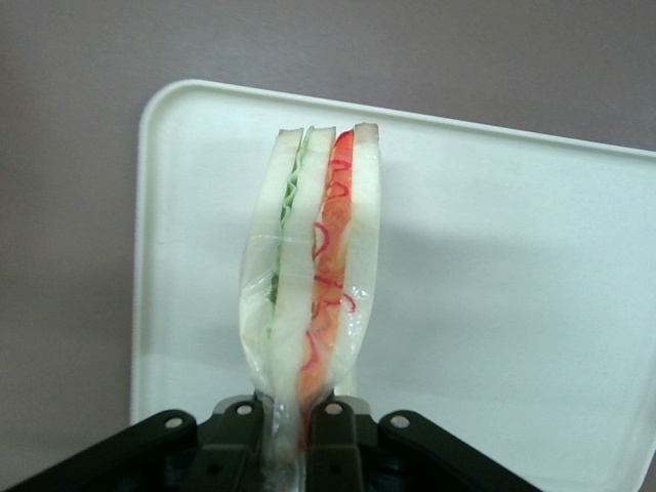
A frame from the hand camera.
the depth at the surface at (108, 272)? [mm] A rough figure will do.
268
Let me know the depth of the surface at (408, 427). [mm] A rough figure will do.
106
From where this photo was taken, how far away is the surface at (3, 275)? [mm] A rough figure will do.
268
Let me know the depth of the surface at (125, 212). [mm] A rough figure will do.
259
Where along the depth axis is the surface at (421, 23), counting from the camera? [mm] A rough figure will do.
233
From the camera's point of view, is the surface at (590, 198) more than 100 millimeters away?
yes
